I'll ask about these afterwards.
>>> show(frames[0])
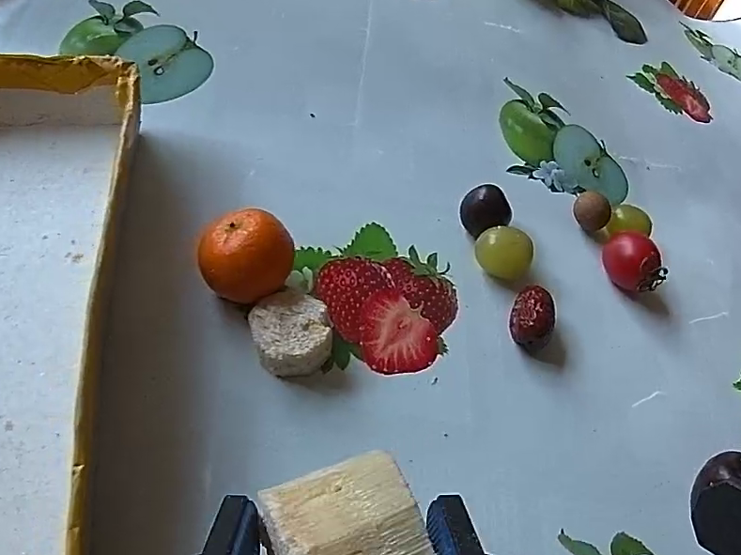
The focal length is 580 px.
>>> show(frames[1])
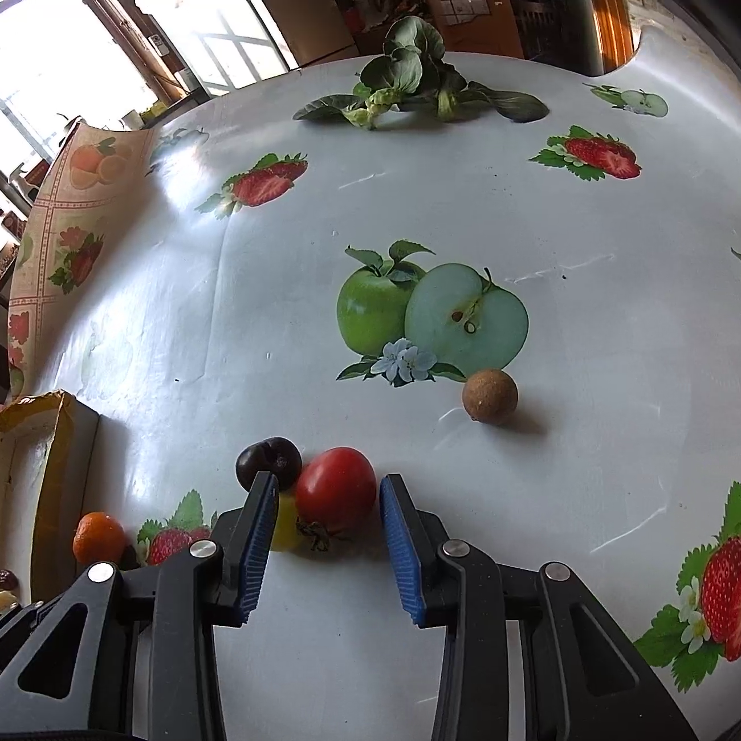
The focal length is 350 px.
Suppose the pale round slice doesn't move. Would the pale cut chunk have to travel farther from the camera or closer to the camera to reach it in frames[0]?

Farther.

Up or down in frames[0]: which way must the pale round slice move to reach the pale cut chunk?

Down.

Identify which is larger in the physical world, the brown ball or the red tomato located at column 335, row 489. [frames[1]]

The red tomato.

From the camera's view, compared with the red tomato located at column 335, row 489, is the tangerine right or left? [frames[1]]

Left.

